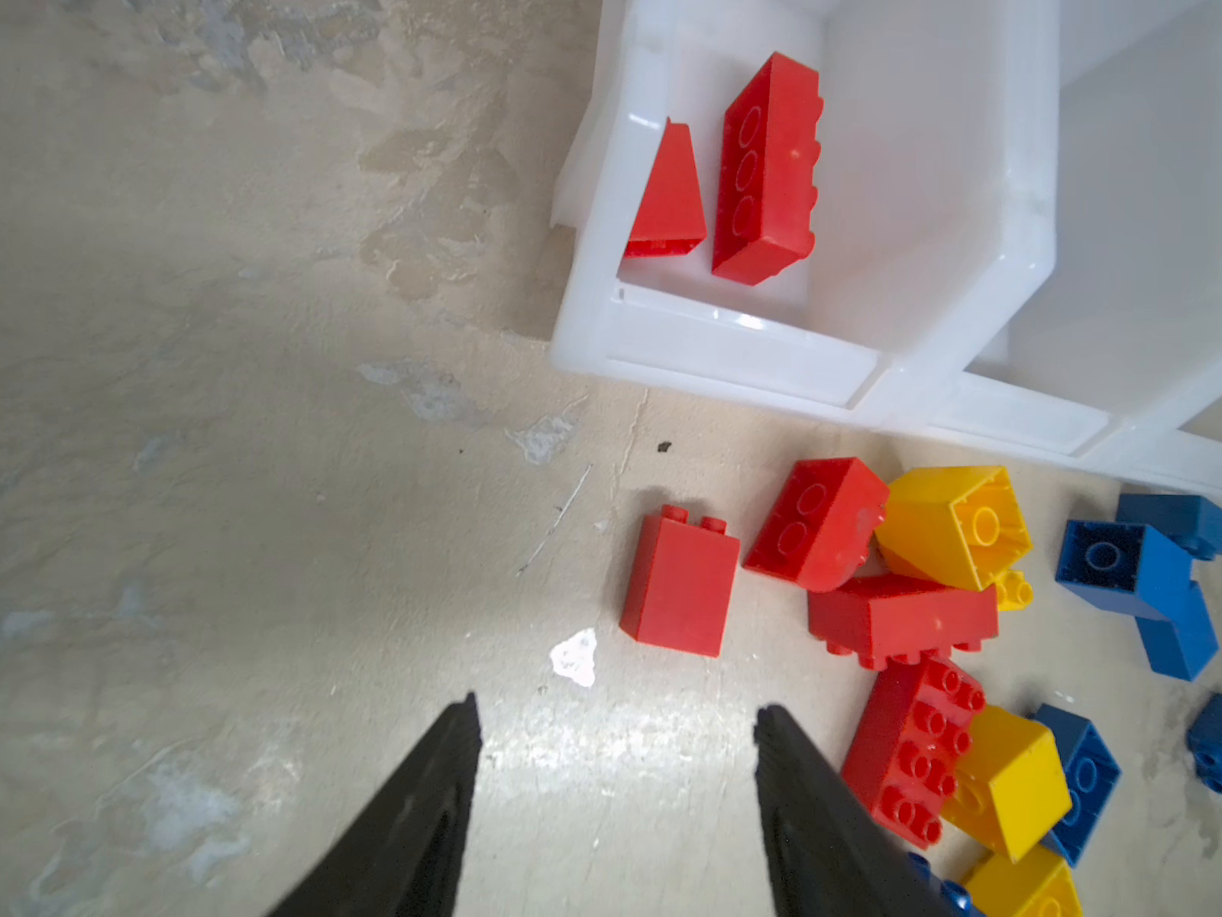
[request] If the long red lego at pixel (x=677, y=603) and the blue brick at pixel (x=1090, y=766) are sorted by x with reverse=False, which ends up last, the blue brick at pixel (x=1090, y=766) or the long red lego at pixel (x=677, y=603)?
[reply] the blue brick
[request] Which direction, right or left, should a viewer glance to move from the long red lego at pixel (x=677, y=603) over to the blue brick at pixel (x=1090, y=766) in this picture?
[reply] right
